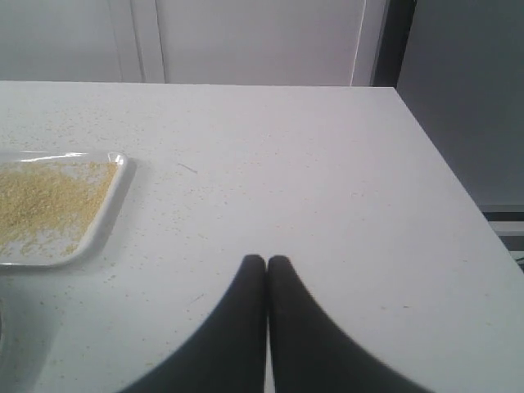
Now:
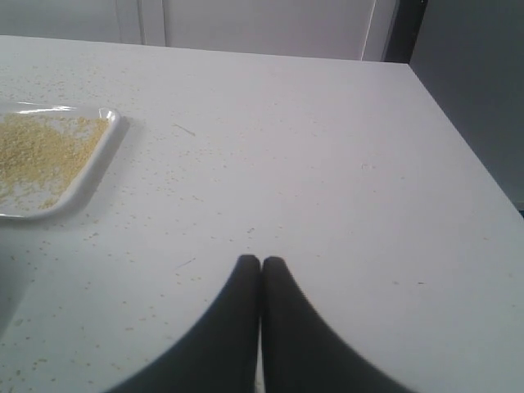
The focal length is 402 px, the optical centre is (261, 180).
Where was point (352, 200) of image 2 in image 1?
[343, 229]
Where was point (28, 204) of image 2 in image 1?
[51, 251]
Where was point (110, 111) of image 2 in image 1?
[119, 155]
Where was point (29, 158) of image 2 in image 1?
[48, 206]
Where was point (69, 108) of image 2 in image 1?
[80, 154]
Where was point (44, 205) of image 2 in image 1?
[66, 251]
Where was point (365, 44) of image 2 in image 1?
[354, 66]
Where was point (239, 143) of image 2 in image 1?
[238, 179]
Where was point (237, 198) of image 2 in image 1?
[238, 234]
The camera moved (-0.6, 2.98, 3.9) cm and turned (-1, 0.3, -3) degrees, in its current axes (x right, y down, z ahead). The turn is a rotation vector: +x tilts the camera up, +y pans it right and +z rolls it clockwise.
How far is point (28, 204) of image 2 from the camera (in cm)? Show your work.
Same point in image 1: (51, 251)
Lens distortion: small
With the camera's turn undone = (51, 251) rotated by (1, -0.3, 3) degrees = (46, 233)
Disparity in y = 233 − 204 = 29 px
Pixels from centre = 233 − 180 = 53 px
Depth = (focal length × move down − pixels from centre × move ahead) ÷ disparity = (402 × 2.98 − 53 × 3.9) ÷ 29 = (1197.96 − 206.7) ÷ 29 = 991.26 ÷ 29 = 34.2 cm
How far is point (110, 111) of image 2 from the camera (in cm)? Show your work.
Same point in image 1: (119, 155)
Lens distortion: small
With the camera's turn undone = (119, 155) rotated by (1, -0.3, 3) degrees = (118, 140)
Disparity in y = 140 − 111 = 29 px
Pixels from centre = 140 − 180 = -40 px
Depth = (focal length × move down − pixels from centre × move ahead) ÷ disparity = (402 × 2.98 − (-40) × 3.9) ÷ 29 = (1197.96 − (-156)) ÷ 29 = 1353.96 ÷ 29 = 46.7 cm
